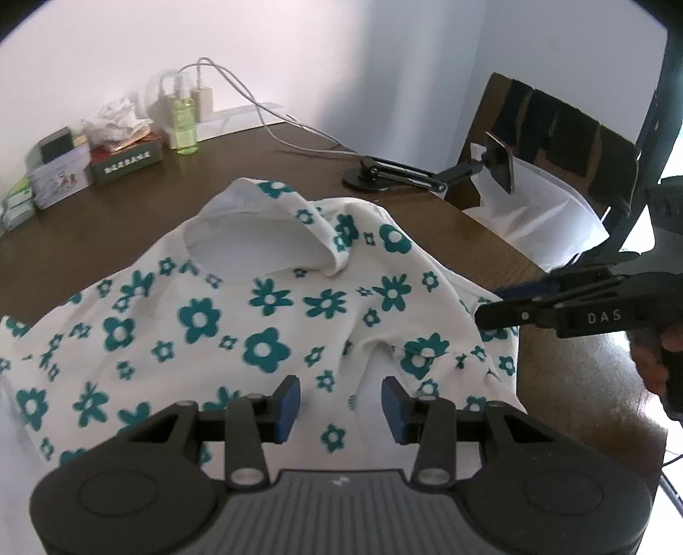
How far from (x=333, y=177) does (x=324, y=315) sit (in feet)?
0.683

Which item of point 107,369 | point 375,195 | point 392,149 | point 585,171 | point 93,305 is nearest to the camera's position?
point 107,369

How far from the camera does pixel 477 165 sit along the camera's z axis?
13.92 inches

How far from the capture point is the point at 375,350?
18.2 cm

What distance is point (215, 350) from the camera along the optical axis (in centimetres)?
17.1

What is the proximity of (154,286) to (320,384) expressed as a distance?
13.5cm

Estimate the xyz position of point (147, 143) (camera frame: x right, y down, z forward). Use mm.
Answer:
(-260, -217, 333)

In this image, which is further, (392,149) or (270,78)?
(392,149)

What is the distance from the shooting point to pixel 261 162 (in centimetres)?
35.4

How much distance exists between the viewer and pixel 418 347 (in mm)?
178

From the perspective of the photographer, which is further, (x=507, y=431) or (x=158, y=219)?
(x=158, y=219)

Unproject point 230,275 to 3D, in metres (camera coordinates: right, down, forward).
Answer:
(-0.073, -0.018, 0.207)

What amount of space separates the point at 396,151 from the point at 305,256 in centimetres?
67.8

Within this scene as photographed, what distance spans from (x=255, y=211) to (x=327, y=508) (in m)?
0.189

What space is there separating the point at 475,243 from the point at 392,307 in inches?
5.50

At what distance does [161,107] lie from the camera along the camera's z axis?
0.373 metres

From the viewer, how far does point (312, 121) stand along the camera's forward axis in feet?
1.860

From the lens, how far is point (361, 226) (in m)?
0.209

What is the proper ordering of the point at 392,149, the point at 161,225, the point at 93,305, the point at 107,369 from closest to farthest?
1. the point at 107,369
2. the point at 93,305
3. the point at 161,225
4. the point at 392,149

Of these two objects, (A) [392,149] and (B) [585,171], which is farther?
(A) [392,149]

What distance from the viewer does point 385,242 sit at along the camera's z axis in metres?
0.202

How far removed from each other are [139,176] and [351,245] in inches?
12.29

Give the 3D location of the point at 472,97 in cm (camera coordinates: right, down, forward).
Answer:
(40.7, -61.2, 73.6)
